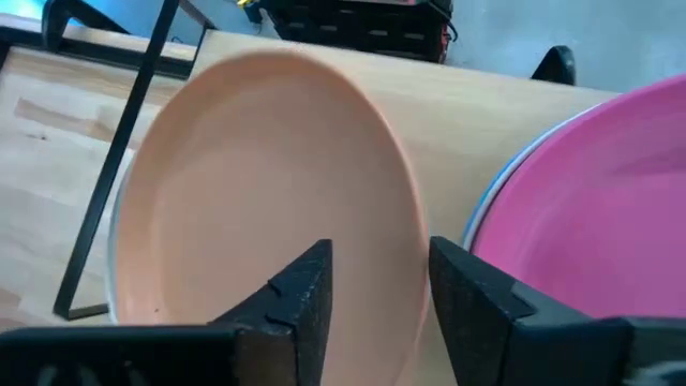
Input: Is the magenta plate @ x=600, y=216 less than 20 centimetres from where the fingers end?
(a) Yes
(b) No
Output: a
